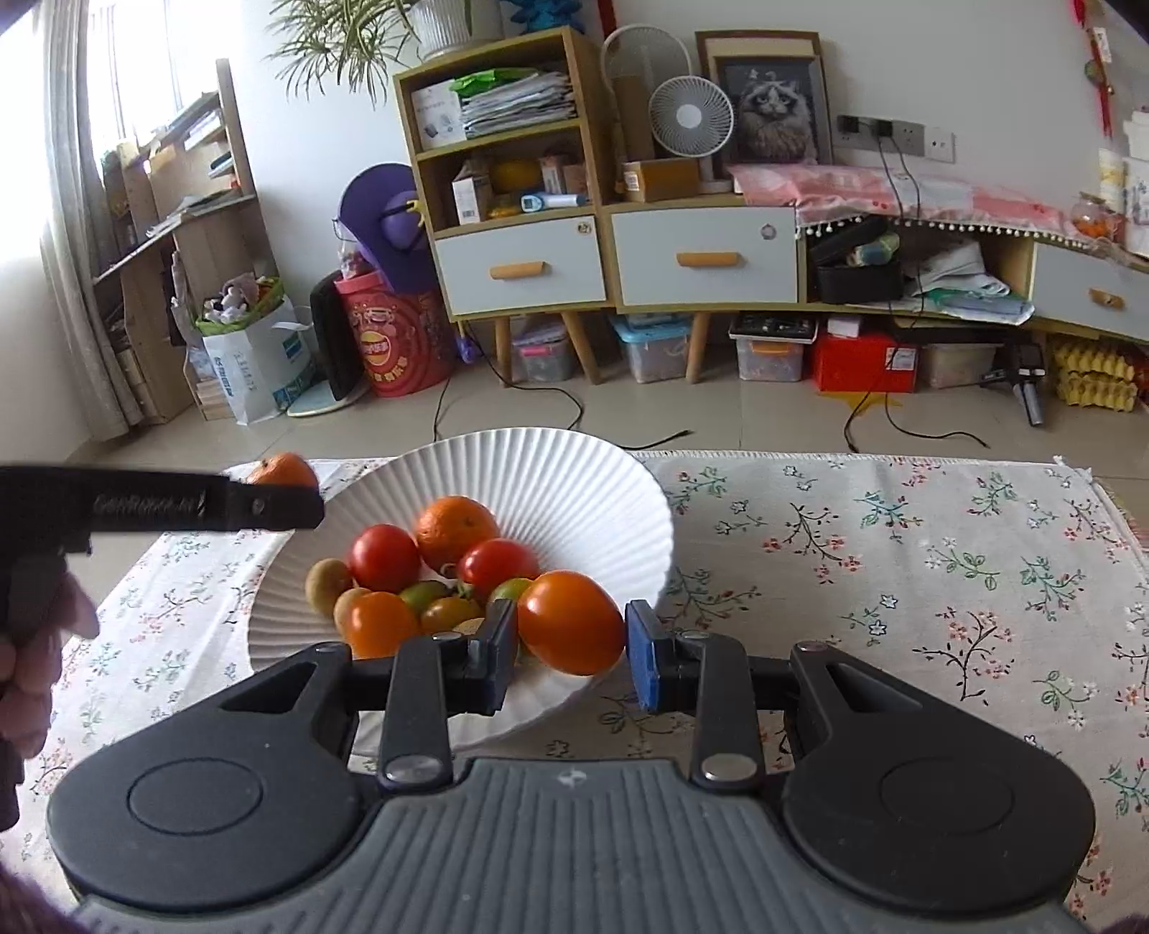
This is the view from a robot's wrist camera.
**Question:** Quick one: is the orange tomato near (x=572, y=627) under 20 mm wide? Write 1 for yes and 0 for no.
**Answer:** 0

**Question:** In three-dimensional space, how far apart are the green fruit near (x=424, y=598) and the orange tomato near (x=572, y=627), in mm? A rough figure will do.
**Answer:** Approximately 120 mm.

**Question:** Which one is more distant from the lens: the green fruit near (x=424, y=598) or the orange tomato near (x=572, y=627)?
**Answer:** The green fruit.

